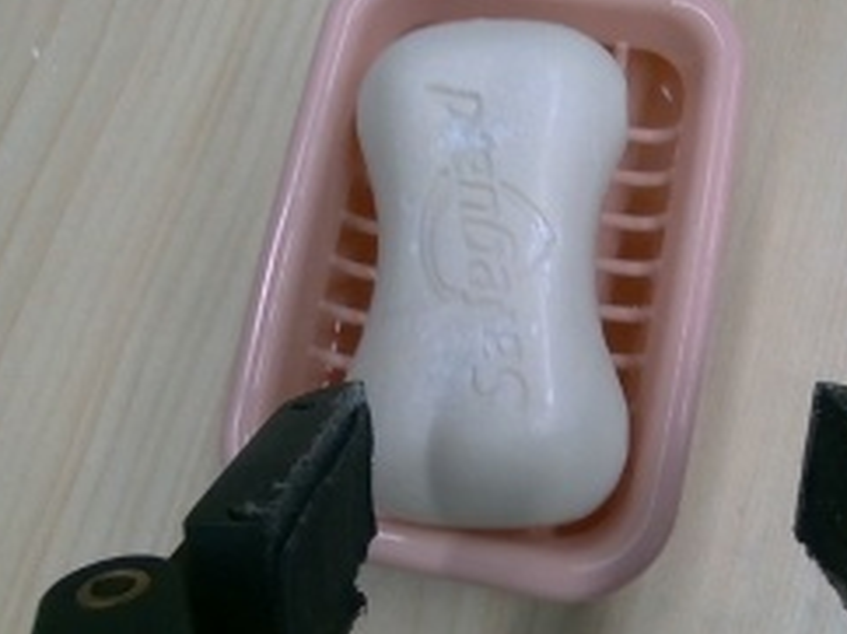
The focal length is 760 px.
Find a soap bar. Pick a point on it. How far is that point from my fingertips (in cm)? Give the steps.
Where the fingertips would meet: pixel (586, 439), depth ≈ 11.4 cm
Soap bar: pixel (491, 124), depth ≈ 12.8 cm
Forward = object depth − fingertip depth = 12.8 − 11.4 = 1.4 cm
Right of the fingertips ≈ -1.5 cm
Down from the fingertips ≈ -5.2 cm
Straight-line distance = √(forward² + right² + down²) = √(1.4² + (-1.5)² + (-5.2)²) = 5.6 cm
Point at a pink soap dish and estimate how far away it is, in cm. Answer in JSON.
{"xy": [642, 12], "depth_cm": 14.9}
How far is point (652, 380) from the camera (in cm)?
13.9
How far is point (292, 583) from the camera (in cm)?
7.2
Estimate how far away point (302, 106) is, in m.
0.148
